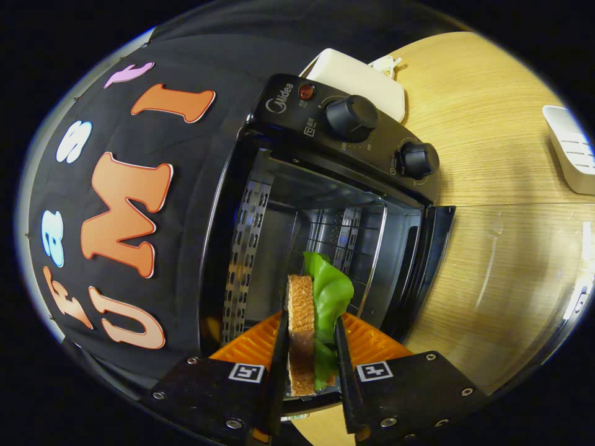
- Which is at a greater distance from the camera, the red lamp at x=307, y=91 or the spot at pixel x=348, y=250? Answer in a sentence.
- Of the red lamp at x=307, y=91 and the spot at pixel x=348, y=250, the camera is farther from the spot at pixel x=348, y=250.
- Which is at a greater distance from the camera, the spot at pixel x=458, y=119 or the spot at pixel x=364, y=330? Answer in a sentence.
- Of the spot at pixel x=458, y=119 and the spot at pixel x=364, y=330, the camera is farther from the spot at pixel x=458, y=119.
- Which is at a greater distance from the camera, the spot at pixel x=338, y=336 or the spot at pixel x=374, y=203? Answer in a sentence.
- Of the spot at pixel x=338, y=336 and the spot at pixel x=374, y=203, the camera is farther from the spot at pixel x=374, y=203.
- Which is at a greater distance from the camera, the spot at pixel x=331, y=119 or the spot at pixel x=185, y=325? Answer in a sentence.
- Of the spot at pixel x=331, y=119 and the spot at pixel x=185, y=325, the camera is farther from the spot at pixel x=185, y=325.
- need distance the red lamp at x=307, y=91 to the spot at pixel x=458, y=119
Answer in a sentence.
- The actual distance between the red lamp at x=307, y=91 and the spot at pixel x=458, y=119 is close to 19 cm.
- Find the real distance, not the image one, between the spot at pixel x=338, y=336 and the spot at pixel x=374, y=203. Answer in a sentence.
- distance from the spot at pixel x=338, y=336 to the spot at pixel x=374, y=203 is roughly 12 cm
